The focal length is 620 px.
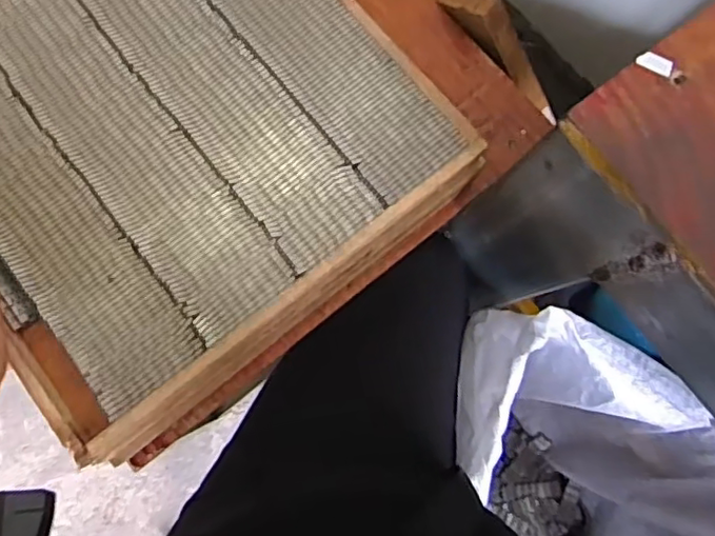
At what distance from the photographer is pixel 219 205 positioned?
18.98 inches

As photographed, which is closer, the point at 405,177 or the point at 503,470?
the point at 405,177

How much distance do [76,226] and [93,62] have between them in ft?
0.47

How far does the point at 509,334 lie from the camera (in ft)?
2.17

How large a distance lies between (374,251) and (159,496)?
714mm

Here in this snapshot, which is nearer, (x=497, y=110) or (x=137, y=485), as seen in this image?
(x=497, y=110)

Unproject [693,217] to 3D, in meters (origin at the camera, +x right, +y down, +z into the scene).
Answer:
(0.183, -0.029, 0.362)

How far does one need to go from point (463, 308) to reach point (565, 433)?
35.0 centimetres

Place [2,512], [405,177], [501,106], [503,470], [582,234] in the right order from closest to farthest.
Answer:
1. [2,512]
2. [582,234]
3. [405,177]
4. [501,106]
5. [503,470]

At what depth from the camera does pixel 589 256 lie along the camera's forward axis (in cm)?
45.9

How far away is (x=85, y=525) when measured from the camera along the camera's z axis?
985 millimetres

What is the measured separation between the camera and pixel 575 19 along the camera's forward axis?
3.487 ft

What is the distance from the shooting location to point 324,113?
502 mm

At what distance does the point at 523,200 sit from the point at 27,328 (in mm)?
396

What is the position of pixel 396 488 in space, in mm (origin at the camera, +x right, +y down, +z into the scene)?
(25, 154, 450)

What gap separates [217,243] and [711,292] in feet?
1.07

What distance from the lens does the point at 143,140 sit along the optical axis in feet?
1.60

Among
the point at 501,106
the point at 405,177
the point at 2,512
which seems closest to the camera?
the point at 2,512

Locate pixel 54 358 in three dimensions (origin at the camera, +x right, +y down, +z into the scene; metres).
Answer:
(-0.244, 0.073, 0.477)

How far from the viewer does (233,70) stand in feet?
1.65

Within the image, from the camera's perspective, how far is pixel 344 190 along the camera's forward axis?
0.50 meters

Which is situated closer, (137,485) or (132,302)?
(132,302)

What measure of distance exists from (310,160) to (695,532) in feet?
1.93
